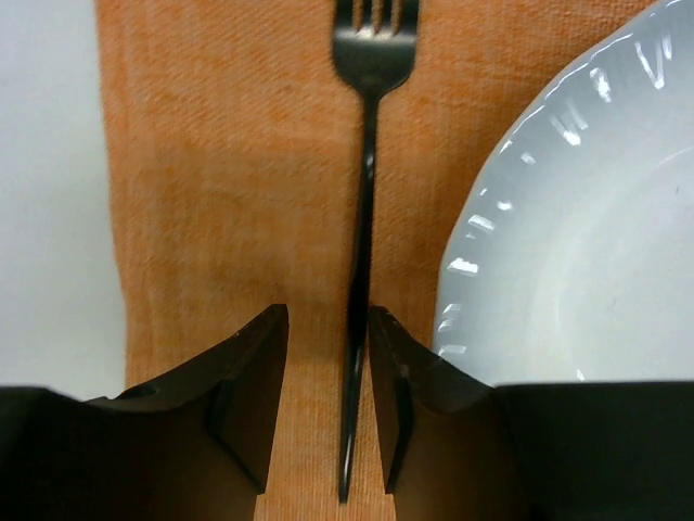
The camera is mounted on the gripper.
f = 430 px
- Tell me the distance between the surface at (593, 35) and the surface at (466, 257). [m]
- 0.080 m
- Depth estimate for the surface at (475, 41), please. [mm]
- 132 mm
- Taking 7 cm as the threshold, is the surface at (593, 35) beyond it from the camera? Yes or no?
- Yes
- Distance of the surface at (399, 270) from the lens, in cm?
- 15.1 cm
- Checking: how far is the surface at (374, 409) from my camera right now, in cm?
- 16.3 cm
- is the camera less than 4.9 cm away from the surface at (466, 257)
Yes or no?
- No
